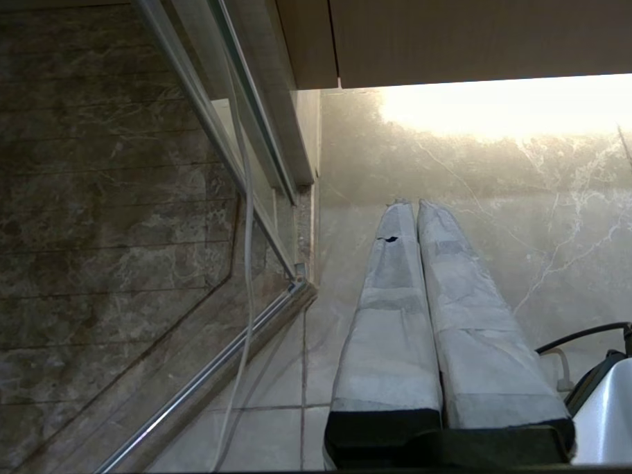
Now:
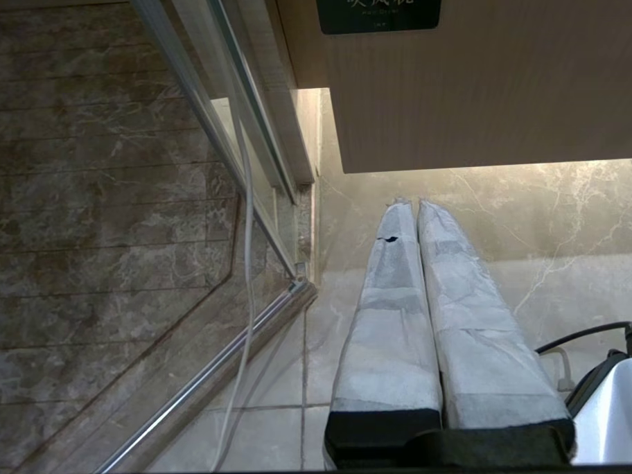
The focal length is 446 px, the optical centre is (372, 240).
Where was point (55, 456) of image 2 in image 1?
[55, 456]
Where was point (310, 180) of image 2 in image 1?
[309, 181]
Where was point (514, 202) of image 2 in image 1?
[513, 203]
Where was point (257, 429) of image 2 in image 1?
[256, 429]
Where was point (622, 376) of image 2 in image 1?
[621, 376]
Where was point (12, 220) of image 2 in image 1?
[12, 220]
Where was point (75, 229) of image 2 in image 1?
[75, 230]
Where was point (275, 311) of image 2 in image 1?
[275, 312]
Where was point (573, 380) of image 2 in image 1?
[572, 380]
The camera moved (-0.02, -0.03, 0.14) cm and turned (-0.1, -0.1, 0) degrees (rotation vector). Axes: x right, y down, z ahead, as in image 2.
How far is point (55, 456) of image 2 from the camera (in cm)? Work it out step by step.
In image 1: (55, 456)
Lens distortion: small
With the camera's turn undone = (55, 456) rotated by (0.1, 0.1, 0) degrees = (56, 455)
Disparity in x = 56 - 55 = 1 px, too small to triangulate
Depth by eye ≈ 52.6 cm
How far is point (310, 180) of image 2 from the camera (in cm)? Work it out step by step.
In image 1: (309, 181)
Lens distortion: small
With the camera's turn undone = (309, 181) rotated by (0.1, 0.1, 0) degrees = (310, 180)
Disparity in x = 310 - 310 = 0 px, too small to triangulate
Depth by eye ≈ 66.7 cm
